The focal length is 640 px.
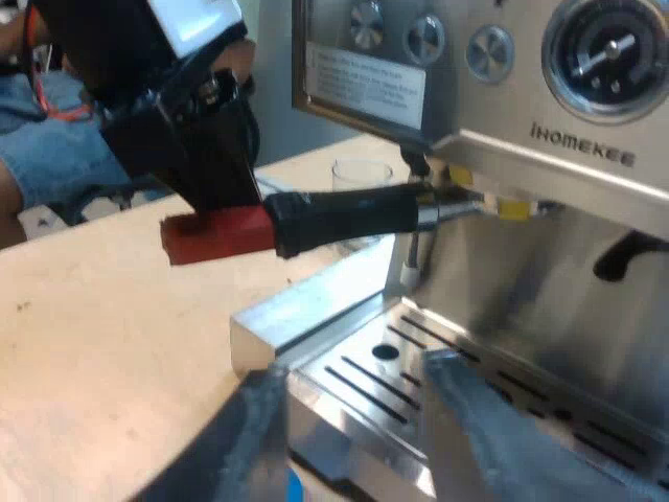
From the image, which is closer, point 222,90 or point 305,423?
point 222,90

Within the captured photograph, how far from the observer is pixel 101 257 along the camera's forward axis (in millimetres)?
616

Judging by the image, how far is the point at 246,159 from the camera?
28.1 centimetres

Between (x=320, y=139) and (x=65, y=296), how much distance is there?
1.041 m

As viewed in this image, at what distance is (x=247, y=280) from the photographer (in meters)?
0.592

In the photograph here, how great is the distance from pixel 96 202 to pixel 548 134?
3.715ft

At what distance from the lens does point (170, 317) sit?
21.28 inches

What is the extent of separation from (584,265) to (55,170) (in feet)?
3.209

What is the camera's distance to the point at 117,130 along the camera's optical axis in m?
0.211

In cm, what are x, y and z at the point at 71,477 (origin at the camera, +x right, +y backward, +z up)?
(-16.8, -39.8, -13.3)

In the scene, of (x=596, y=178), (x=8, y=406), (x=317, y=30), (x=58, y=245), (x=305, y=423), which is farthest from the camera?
(x=58, y=245)

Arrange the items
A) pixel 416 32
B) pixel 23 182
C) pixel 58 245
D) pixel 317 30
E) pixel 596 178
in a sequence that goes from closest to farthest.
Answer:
pixel 596 178 → pixel 416 32 → pixel 317 30 → pixel 58 245 → pixel 23 182

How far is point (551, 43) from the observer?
0.228 metres

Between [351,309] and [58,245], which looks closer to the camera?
[351,309]

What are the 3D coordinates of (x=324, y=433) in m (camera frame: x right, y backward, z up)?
(-0.011, -0.381, -0.102)

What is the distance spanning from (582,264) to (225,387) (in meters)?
0.263

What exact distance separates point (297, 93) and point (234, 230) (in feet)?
0.255

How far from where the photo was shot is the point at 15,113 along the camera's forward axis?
3.865 feet

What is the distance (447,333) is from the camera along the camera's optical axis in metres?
0.448

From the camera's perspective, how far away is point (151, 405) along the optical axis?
453mm

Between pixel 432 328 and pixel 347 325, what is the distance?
2.36 inches

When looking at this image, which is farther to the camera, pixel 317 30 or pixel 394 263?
pixel 394 263

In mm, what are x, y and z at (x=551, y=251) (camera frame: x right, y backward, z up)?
(124, -382, 7)
